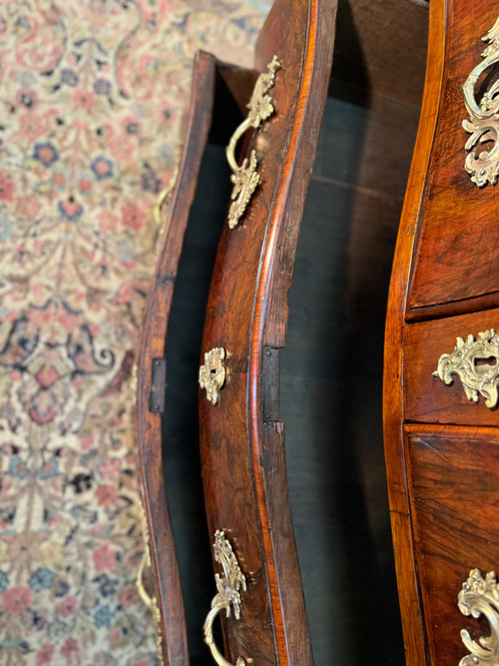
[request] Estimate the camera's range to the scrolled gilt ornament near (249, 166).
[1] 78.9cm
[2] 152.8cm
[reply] [1] 78.9cm
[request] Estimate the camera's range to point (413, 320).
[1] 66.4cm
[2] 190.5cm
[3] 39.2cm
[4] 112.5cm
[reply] [1] 66.4cm
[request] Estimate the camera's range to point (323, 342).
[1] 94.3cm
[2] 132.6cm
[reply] [1] 94.3cm
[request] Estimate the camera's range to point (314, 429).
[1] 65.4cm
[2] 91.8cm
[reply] [2] 91.8cm
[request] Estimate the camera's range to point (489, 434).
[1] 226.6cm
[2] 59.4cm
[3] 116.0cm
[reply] [2] 59.4cm
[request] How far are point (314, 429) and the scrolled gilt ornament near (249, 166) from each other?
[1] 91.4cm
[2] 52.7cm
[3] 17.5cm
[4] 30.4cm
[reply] [4] 30.4cm
